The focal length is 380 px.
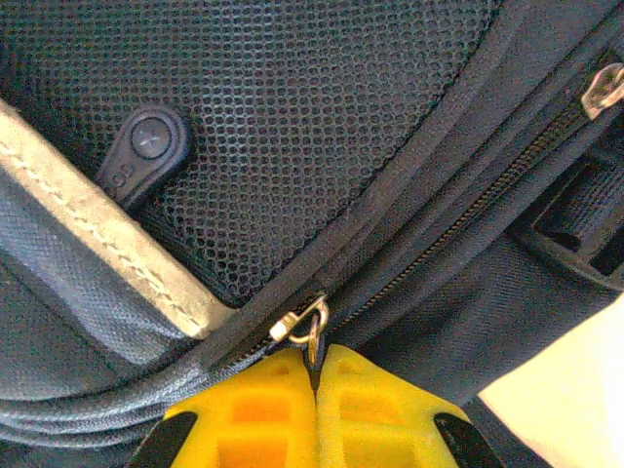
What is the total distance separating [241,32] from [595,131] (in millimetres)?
94

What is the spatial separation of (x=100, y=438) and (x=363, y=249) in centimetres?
8.1

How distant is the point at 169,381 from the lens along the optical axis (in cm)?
7.8

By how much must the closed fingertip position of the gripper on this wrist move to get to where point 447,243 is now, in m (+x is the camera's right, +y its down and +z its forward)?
(0.035, -0.031, 0.008)

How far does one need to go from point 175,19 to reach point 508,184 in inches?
3.54

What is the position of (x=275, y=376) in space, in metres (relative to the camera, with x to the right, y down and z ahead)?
(-0.007, 0.028, 0.076)

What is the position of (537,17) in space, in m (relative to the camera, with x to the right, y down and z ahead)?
(0.047, -0.045, 0.079)

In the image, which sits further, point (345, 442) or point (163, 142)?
point (163, 142)

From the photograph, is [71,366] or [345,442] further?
[71,366]

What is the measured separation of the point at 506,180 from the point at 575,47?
33 mm

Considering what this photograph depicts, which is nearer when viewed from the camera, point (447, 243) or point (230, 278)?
point (230, 278)

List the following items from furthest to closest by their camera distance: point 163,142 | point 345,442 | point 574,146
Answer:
point 574,146 > point 163,142 > point 345,442

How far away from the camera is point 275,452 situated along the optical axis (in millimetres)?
58

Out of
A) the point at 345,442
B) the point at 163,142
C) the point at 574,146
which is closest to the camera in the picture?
the point at 345,442

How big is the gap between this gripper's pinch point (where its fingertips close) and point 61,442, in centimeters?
6.7

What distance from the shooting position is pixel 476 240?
0.335 feet

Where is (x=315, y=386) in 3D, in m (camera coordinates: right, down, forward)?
(0.001, 0.029, 0.073)

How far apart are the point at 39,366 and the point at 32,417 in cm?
1.2

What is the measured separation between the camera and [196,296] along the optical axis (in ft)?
0.244

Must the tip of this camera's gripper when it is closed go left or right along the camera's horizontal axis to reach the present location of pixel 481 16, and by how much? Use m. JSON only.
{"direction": "right", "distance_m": 0.033}

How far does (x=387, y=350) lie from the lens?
0.382ft

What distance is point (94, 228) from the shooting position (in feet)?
0.241

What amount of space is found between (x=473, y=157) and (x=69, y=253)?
8.9 centimetres

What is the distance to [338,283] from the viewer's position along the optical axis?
8.5 centimetres

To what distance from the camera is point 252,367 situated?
0.082 metres

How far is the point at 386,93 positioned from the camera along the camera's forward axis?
0.259 feet
